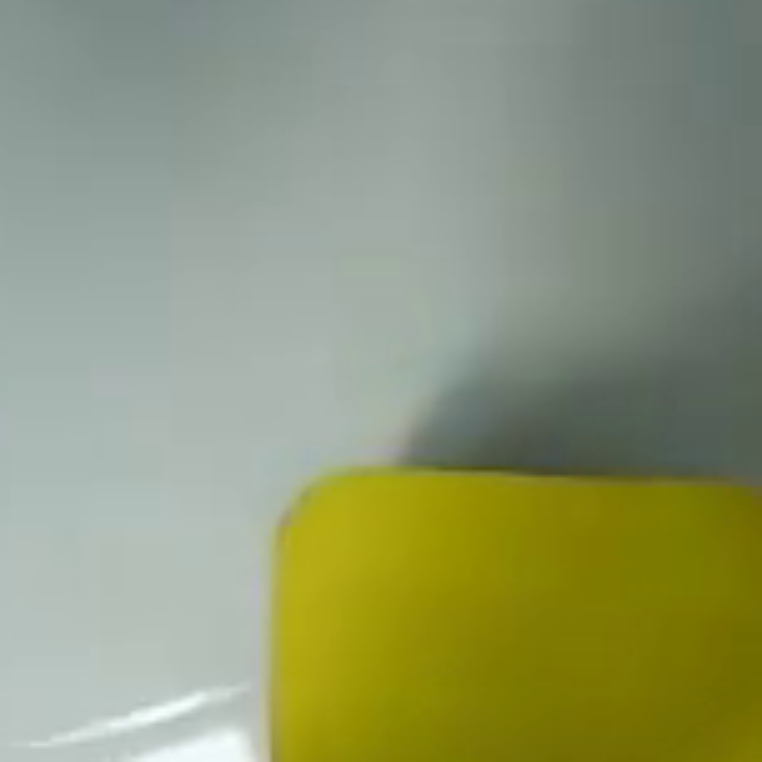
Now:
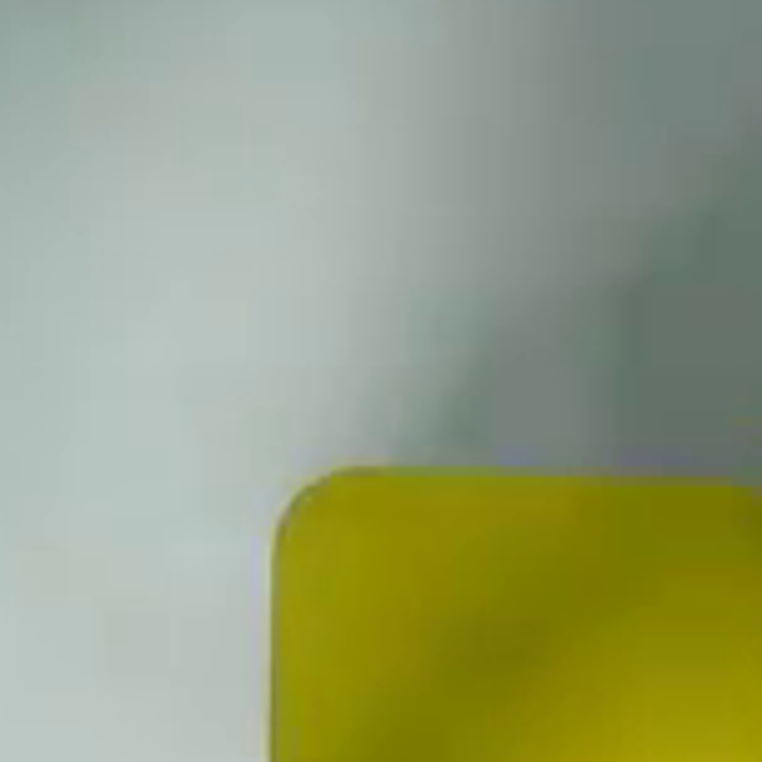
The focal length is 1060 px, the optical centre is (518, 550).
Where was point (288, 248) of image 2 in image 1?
out of view
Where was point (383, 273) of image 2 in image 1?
out of view
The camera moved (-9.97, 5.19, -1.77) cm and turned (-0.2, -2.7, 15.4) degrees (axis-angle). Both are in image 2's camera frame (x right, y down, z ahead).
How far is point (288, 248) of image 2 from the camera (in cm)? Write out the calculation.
In image 1: out of view, so can't triangulate
Depth by eye ≈ 15.0 cm
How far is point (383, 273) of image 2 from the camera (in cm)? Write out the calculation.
In image 1: out of view, so can't triangulate
Depth by eye ≈ 15.0 cm
